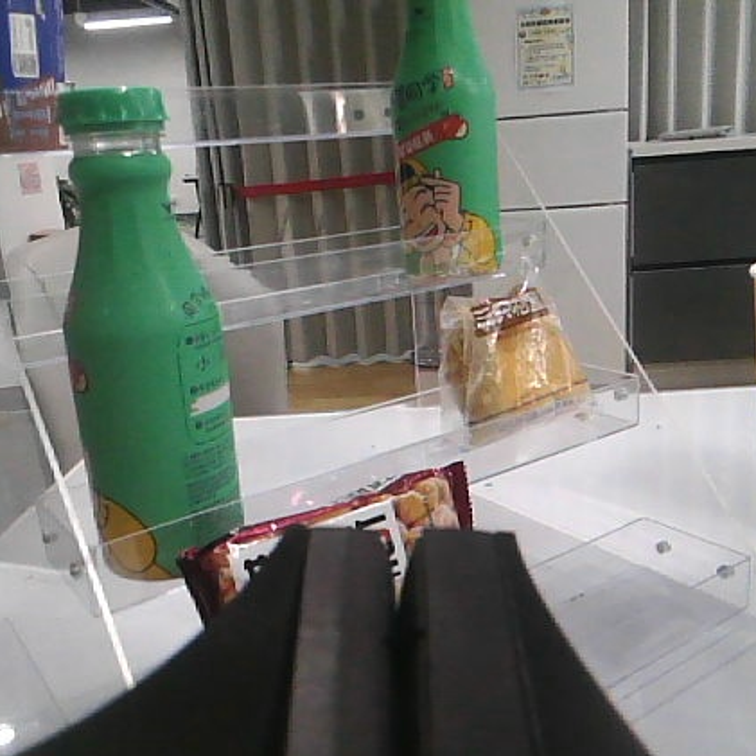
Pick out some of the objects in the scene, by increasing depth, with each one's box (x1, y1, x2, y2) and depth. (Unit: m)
1. green bottle: [59, 88, 242, 580], 0.358 m
2. packaged brown snack: [178, 462, 472, 621], 0.395 m
3. packaged brown snack: [440, 282, 589, 426], 0.509 m
4. green bottle: [393, 0, 501, 275], 0.514 m

